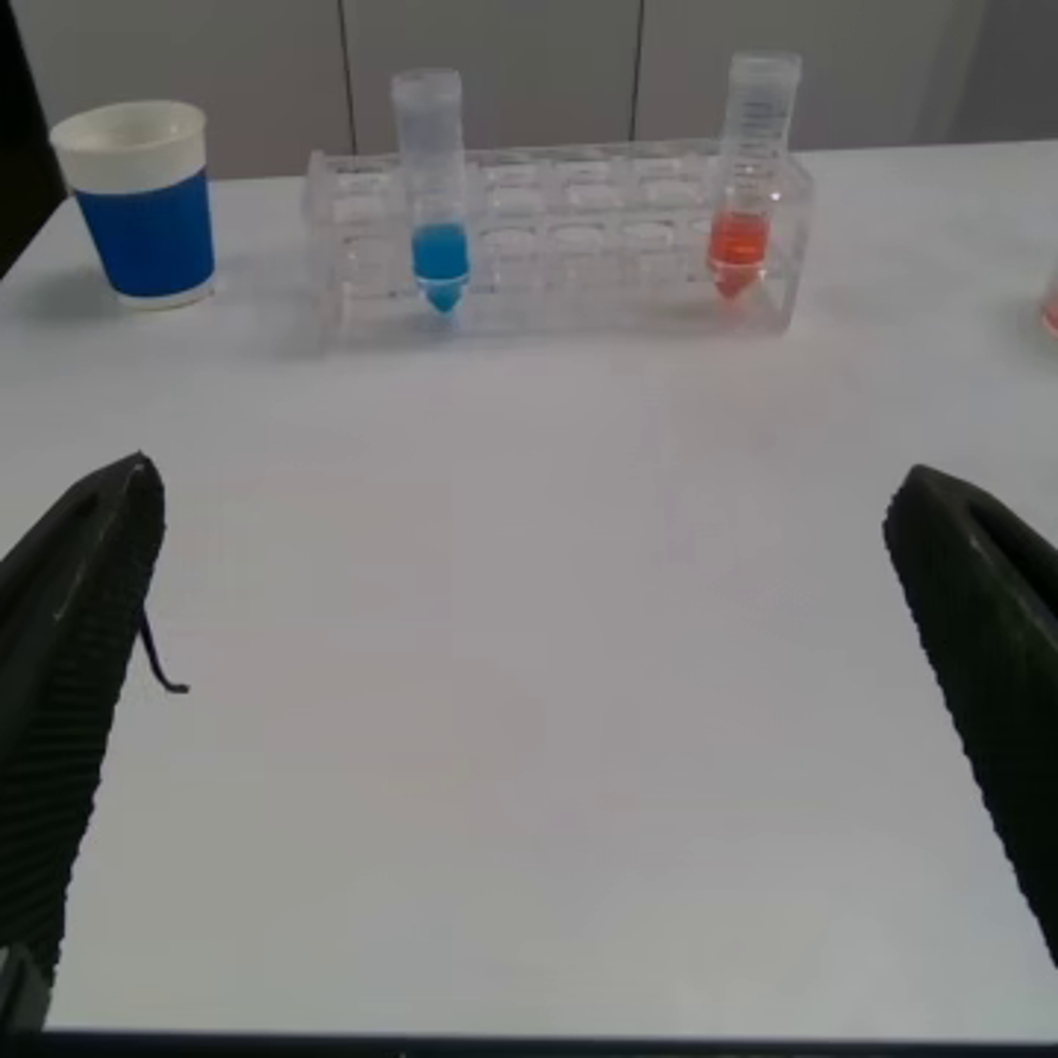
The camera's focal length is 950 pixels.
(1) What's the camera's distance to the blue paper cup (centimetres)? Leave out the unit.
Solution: 50.2
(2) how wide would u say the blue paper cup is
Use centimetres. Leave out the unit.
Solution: 6.6
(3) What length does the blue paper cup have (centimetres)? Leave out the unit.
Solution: 10.7
